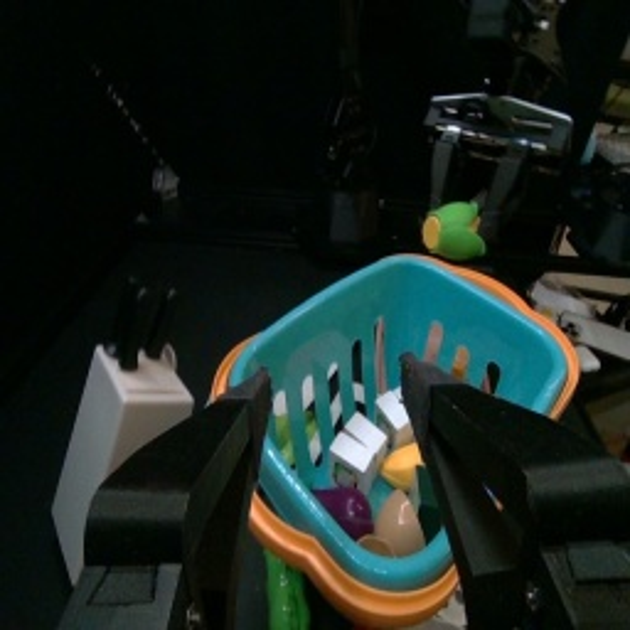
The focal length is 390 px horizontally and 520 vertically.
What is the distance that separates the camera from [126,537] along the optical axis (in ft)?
0.225

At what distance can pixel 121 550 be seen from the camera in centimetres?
6.8

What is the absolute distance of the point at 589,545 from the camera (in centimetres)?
7.0

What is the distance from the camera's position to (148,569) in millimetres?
68

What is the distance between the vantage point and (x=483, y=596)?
0.098 meters

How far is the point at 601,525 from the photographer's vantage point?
70 millimetres
